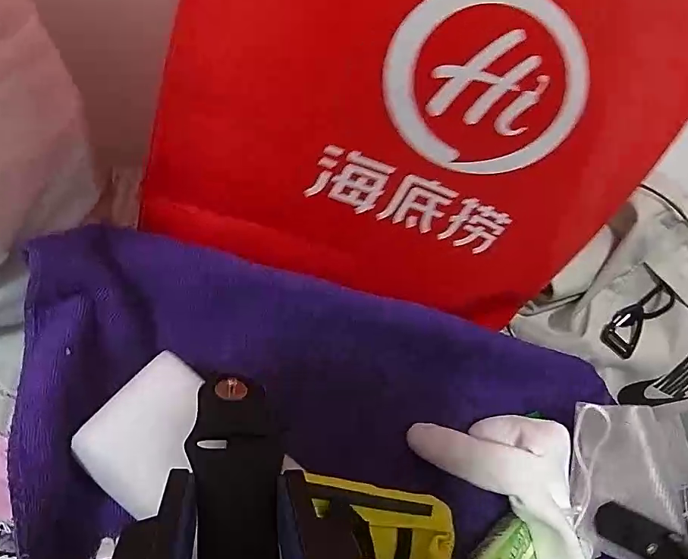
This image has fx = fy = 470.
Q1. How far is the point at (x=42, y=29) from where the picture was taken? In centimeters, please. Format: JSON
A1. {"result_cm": 12.2}

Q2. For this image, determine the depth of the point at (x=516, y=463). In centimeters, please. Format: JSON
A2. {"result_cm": 19.6}

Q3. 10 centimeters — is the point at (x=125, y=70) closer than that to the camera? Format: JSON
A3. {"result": false}

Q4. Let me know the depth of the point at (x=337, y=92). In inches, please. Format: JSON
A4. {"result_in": 6.4}

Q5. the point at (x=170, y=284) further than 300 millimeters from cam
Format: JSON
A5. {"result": false}

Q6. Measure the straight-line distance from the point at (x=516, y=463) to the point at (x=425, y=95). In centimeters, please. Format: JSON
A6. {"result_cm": 16.1}

